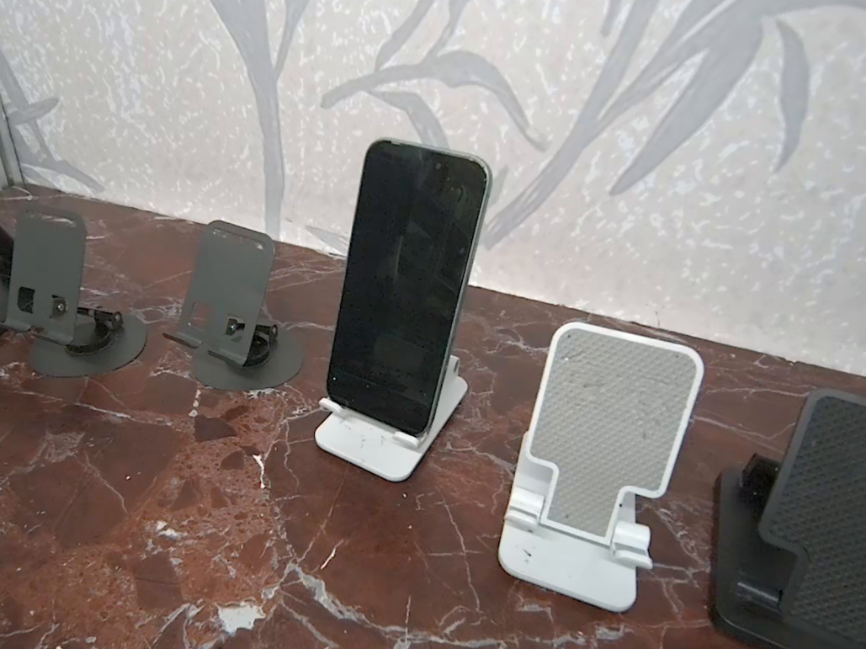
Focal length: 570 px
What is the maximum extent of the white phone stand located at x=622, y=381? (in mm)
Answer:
122
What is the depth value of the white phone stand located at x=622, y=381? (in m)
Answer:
0.266
